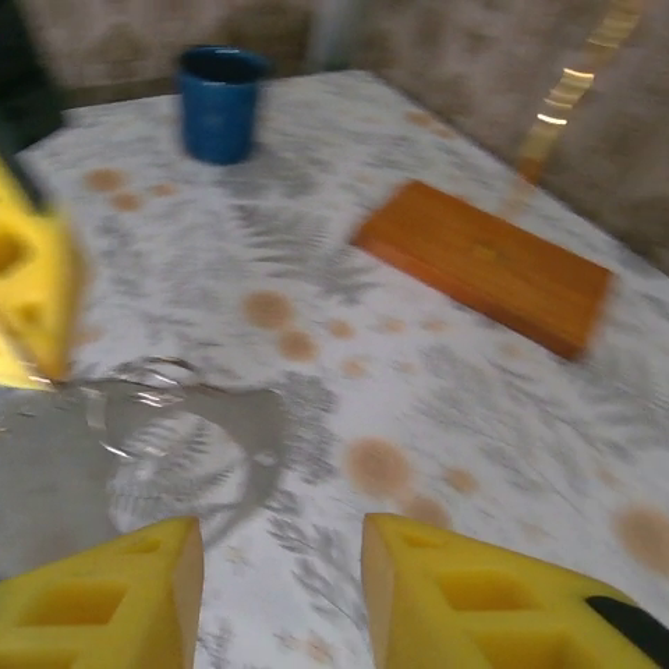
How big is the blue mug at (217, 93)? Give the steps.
Real size ≈ 11.6 cm
Edge pixels: (204, 160), (227, 47)
Size in the image = √((227 − 204)² + (160 − 47)²) = 115 px
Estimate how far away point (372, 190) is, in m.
0.556
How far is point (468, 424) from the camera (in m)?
0.370
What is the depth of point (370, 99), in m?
0.706
